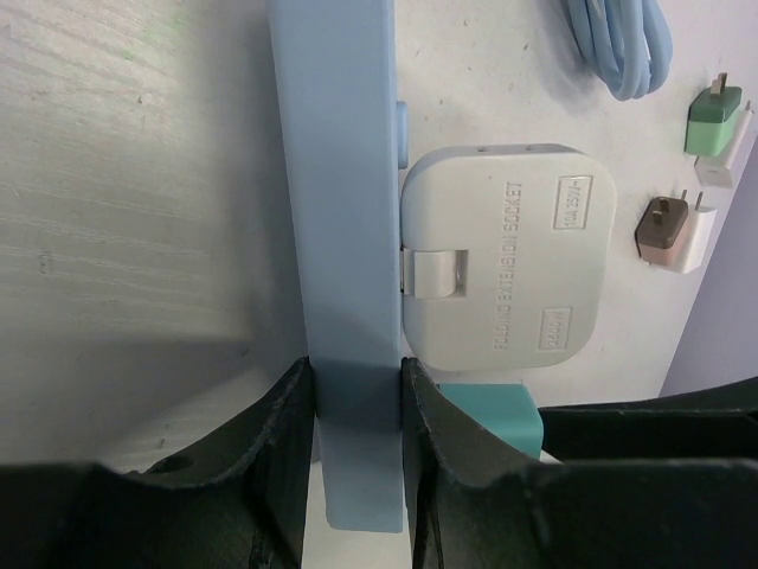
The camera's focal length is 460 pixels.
If this photo were rotated 90 degrees counterclockwise, would the white folding adapter be above or below the light blue socket strip?
Answer: above
To make space for a caption beside the light blue socket strip, away from the white folding adapter, should the image be padded on the left or right edge?
Answer: left
